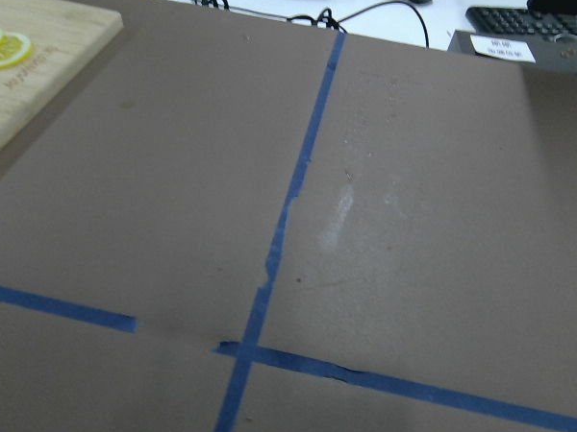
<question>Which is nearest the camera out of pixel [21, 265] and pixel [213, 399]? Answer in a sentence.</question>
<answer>Pretty sure it's pixel [213, 399].</answer>
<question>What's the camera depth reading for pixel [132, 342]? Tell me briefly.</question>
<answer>Estimated at 27.2 centimeters.</answer>
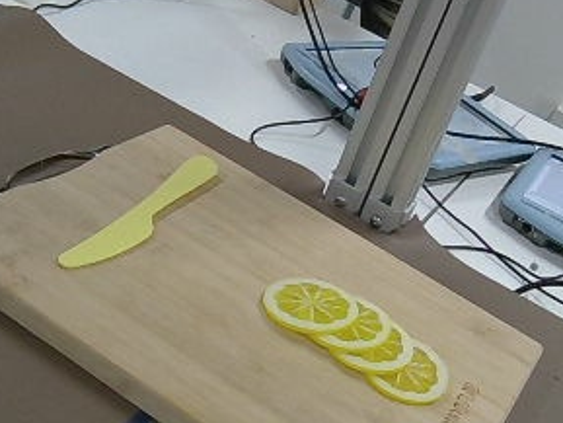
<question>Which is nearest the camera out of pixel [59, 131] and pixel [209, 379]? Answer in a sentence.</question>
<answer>Pretty sure it's pixel [209, 379].</answer>
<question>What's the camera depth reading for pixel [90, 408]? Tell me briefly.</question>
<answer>Estimated at 46.7 centimeters.</answer>
